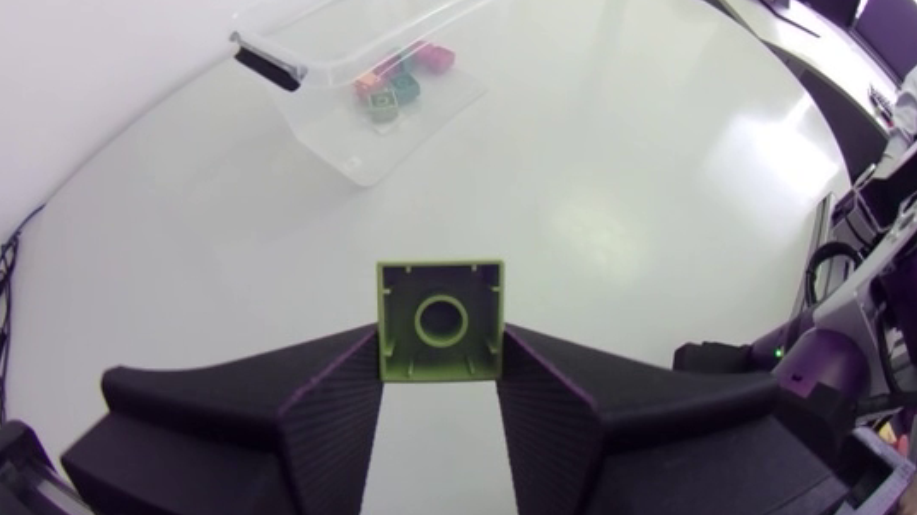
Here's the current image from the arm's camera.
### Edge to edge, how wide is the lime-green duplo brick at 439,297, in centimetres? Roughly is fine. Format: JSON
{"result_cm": 3}

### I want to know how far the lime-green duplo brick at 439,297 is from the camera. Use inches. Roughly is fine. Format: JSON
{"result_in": 4}

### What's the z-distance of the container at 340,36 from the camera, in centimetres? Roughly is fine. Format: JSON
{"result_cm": 42}

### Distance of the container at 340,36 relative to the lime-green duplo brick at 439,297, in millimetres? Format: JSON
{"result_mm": 420}

